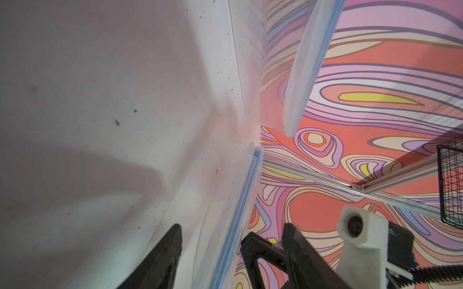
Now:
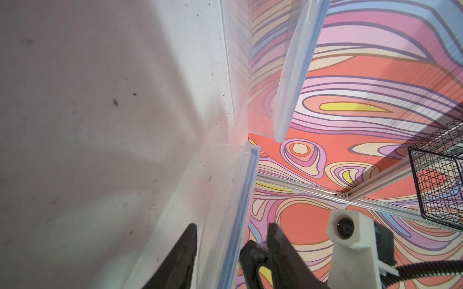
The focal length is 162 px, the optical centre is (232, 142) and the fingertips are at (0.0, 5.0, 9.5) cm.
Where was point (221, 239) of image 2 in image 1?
[218, 237]
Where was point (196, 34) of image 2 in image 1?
[200, 37]
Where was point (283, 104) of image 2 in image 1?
[294, 99]
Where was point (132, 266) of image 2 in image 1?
[141, 254]
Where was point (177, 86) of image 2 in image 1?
[179, 93]
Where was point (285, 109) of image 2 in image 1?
[296, 104]
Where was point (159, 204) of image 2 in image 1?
[164, 202]
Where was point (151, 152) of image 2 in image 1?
[154, 159]
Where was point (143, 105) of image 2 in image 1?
[144, 119]
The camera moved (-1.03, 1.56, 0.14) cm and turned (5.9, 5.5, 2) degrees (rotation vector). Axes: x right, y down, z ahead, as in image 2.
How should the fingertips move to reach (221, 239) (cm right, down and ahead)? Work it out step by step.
Match in image 1: (218, 237)
Lens distortion: small
With the camera's turn undone = (218, 237) rotated by (-5.9, -5.5, -2) degrees = (205, 263)
Disparity in y = 263 - 239 = 24 px
Pixels from centre = 263 - 142 = 121 px
Depth = (focal length · move down - pixels from centre · move ahead) / disparity = (162 · 1.56 - 121 · 0.14) / 24 = (252.72 - 16.94) / 24 = 235.78 / 24 = 9.8 cm
Right of the camera ≈ -0.7 cm
Down from the camera ≈ 5.5 cm
Offset = (right, down, depth) - fingertips = (-0.7, 5.5, 9.8) - (0.0, 5.0, 9.5) = (-0.7, 0.5, 0.3) cm
Between the fingers? yes
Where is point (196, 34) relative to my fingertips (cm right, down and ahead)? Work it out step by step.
Match in image 1: (200, 37)
Lens distortion: small
With the camera's turn undone = (200, 37) rotated by (-5.9, -5.5, -2) degrees = (183, 58)
Disparity in y = 58 - 34 = 24 px
Pixels from centre = 58 - 142 = -84 px
Depth = (focal length · move down - pixels from centre · move ahead) / disparity = (162 · 1.56 - (-84) · 0.14) / 24 = (252.72 - (-11.76)) / 24 = 264.48 / 24 = 11.0 cm
Right of the camera ≈ -2.4 cm
Down from the camera ≈ -6.9 cm
Offset = (right, down, depth) - fingertips = (-2.4, -6.9, 11.0) - (0.0, 5.0, 9.5) = (-2.4, -11.9, 1.5) cm
Between the fingers? no
